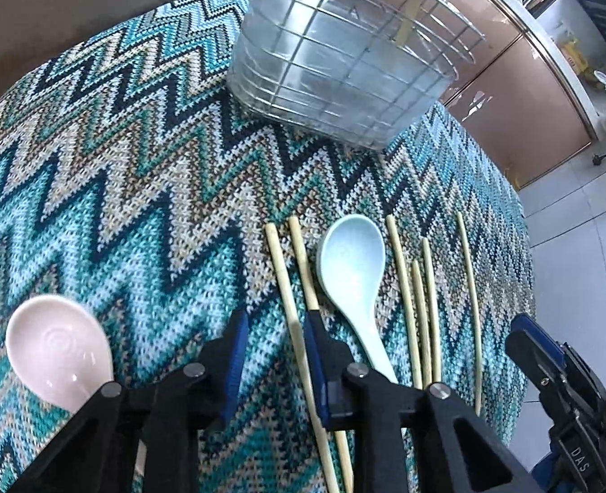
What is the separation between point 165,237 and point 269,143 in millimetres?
93

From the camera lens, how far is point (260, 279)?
141 mm

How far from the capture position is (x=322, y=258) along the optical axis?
0.442ft

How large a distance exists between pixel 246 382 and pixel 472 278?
0.683 feet

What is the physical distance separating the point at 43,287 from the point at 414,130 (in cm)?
34.0

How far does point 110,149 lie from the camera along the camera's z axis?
0.124 meters

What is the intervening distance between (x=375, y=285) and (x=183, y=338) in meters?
0.109

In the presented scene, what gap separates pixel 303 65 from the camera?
0.138m

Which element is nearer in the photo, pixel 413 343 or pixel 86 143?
pixel 86 143

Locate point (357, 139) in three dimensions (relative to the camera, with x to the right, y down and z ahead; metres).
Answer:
(0.042, -0.079, 0.193)

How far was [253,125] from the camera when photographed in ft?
0.571

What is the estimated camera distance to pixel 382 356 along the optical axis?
0.146 meters

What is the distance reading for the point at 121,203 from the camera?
0.120m

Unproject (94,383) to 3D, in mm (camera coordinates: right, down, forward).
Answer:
(-86, 59, 81)

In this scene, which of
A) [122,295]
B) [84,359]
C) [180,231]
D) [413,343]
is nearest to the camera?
[84,359]

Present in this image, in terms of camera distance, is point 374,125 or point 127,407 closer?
point 127,407

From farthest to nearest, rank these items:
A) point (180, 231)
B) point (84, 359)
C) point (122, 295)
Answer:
1. point (180, 231)
2. point (122, 295)
3. point (84, 359)

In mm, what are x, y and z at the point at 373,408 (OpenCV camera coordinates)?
(20, 43, 63)

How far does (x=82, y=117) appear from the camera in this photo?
12.0 centimetres

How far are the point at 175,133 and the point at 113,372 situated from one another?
138 mm

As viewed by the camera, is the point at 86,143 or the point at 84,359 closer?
the point at 84,359

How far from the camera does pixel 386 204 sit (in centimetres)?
20.1

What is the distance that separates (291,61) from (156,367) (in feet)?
0.585
